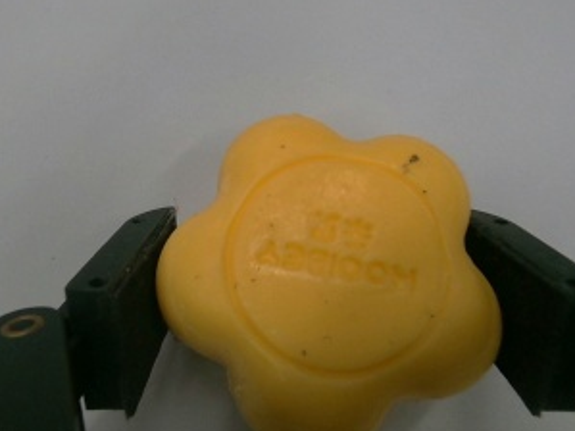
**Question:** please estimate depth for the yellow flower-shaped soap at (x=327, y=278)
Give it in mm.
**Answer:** 66 mm from the camera.

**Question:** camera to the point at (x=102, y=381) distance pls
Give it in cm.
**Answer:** Its depth is about 6.6 cm.

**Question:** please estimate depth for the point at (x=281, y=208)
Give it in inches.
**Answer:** Somewhere near 2.7 in.

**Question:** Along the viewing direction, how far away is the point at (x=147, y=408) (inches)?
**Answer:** I'd say 3.8 in.

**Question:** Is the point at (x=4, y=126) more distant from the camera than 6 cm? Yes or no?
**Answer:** Yes

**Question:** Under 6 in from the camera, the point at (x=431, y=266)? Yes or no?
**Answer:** Yes

